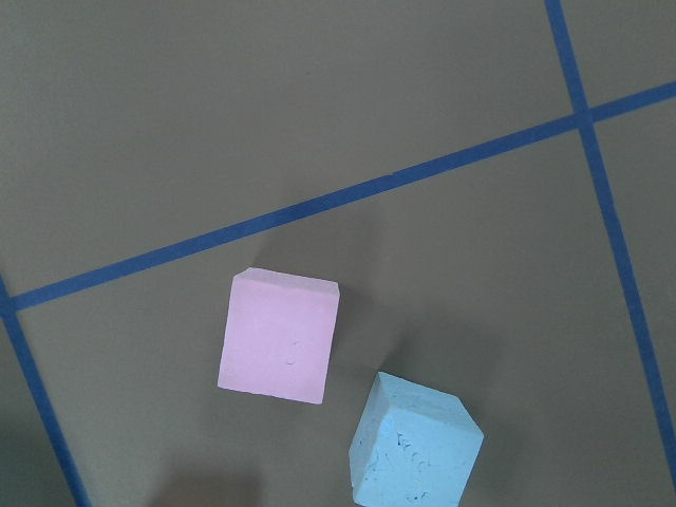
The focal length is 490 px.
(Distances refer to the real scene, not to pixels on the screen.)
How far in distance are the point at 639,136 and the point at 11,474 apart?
474 mm

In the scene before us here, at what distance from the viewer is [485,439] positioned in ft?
1.102

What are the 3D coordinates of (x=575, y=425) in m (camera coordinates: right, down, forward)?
(0.163, 0.117, 0.337)

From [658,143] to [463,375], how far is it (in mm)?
200

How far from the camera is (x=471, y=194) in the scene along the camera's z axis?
32.1 centimetres

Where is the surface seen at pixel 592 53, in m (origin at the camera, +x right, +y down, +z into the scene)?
(0.163, -0.130, 0.315)

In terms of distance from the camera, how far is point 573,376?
0.333 m

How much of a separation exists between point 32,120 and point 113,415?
0.197m

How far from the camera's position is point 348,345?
0.327m

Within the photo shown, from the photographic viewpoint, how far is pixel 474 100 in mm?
315

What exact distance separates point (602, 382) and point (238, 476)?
25.6 cm

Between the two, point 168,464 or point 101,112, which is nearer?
point 101,112

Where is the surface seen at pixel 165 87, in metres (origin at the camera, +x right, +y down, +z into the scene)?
(-0.109, -0.106, 0.308)

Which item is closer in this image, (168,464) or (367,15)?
(367,15)

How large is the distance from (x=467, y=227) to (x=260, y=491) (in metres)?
0.227

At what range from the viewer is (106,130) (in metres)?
0.309

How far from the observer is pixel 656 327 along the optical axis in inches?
13.08

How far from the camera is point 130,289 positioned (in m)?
0.319

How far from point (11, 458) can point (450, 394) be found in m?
0.298

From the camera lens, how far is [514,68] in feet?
1.029
